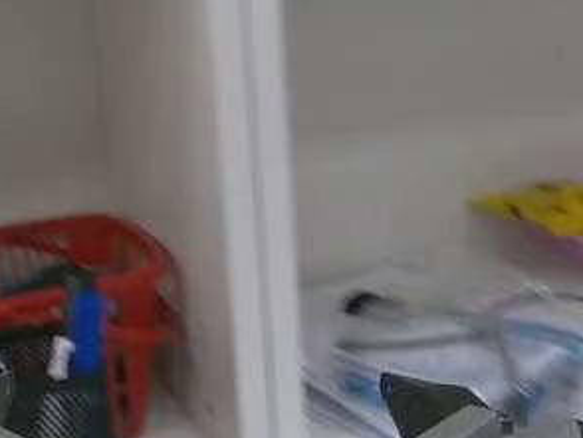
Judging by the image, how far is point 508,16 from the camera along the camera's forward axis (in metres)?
0.746

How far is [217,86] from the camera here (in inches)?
14.75

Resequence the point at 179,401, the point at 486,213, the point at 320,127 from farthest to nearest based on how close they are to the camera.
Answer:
the point at 486,213, the point at 320,127, the point at 179,401

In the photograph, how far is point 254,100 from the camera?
1.263 feet

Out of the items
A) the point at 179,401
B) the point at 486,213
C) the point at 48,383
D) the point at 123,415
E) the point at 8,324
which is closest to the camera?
the point at 48,383

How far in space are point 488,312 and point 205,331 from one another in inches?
8.92

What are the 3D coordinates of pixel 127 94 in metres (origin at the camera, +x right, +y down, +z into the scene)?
(-0.111, -0.086, 0.520)

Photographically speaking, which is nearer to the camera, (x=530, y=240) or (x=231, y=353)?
(x=231, y=353)

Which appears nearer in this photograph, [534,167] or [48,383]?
[48,383]

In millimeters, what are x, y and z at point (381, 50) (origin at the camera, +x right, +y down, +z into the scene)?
(76, -146, 691)

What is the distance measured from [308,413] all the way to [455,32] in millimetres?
385

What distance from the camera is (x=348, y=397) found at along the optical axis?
1.621 feet

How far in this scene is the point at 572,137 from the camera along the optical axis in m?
0.814

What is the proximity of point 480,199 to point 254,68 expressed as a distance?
43.9cm

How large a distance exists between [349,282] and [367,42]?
0.207 meters

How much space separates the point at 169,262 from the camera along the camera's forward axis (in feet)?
1.620

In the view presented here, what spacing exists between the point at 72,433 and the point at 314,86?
1.337 feet

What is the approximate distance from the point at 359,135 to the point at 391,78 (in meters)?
0.058

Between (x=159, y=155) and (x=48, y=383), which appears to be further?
(x=159, y=155)

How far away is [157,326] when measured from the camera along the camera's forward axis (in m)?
0.465

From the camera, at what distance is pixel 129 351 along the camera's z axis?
45.1 centimetres

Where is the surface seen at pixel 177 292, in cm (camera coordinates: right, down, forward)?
(-7.2, 4.6, 48.7)

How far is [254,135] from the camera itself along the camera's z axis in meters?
0.389
